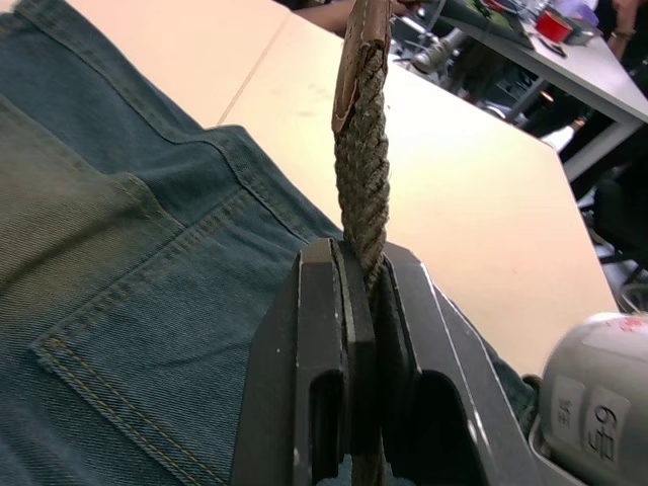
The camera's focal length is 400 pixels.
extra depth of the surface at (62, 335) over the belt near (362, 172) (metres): 0.10
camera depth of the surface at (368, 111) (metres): 0.08
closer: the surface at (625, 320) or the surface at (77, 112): surface at (625, 320)
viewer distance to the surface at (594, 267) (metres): 0.41
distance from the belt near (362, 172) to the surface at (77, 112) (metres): 0.28
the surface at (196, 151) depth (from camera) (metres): 0.28
